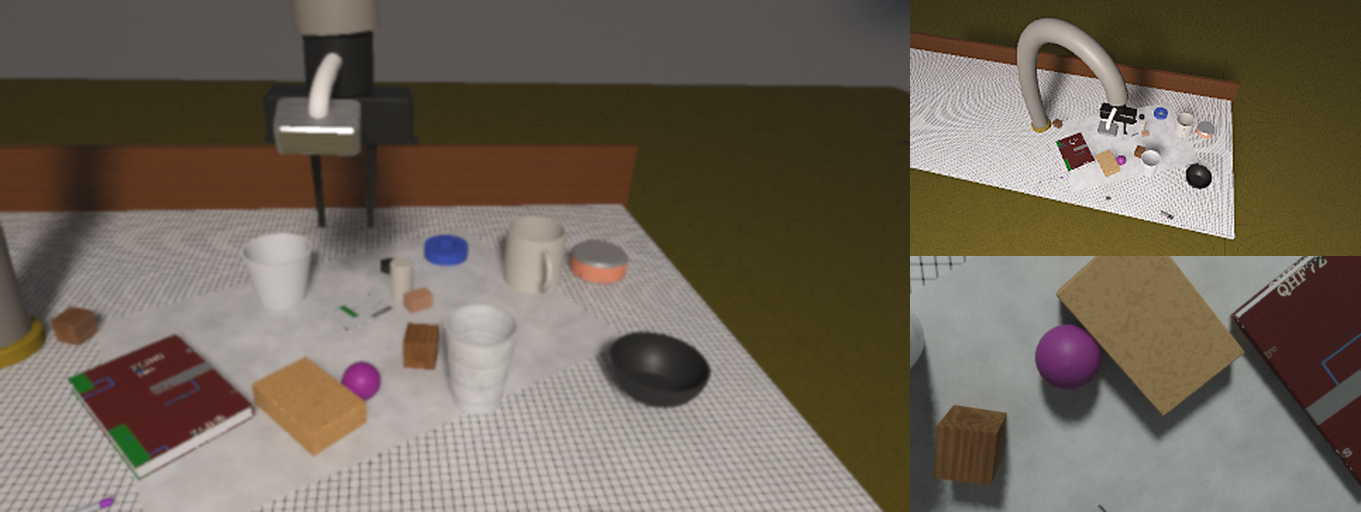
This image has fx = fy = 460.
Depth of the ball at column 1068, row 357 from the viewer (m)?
About 0.281 meters
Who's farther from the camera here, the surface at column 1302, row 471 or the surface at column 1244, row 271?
The surface at column 1302, row 471
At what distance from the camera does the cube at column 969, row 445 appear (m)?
About 0.297 meters
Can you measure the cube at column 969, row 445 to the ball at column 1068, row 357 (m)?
About 0.089 meters
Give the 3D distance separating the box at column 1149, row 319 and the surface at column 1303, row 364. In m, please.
About 0.113 meters
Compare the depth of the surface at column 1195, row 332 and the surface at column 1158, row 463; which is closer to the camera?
The surface at column 1195, row 332
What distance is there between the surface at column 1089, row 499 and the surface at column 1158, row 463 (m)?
About 0.061 meters
